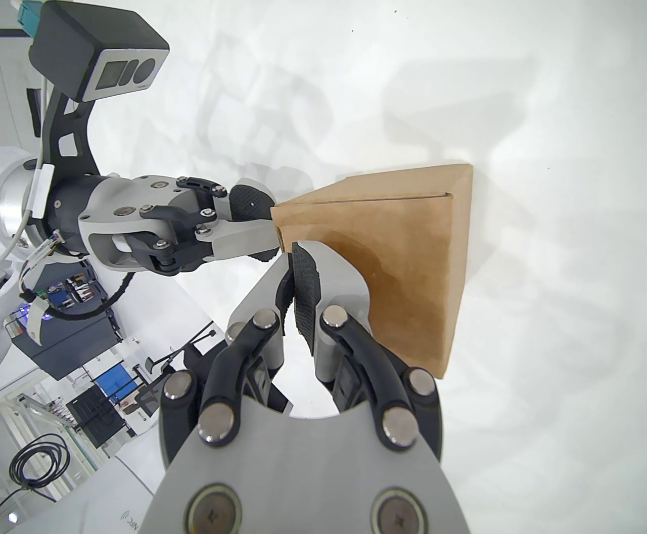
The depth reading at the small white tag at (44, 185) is 14.2 centimetres.
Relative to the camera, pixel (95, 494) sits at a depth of 31.1 centimetres.
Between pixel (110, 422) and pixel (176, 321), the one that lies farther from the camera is pixel (110, 422).
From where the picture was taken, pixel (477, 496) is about 24.4 centimetres away.
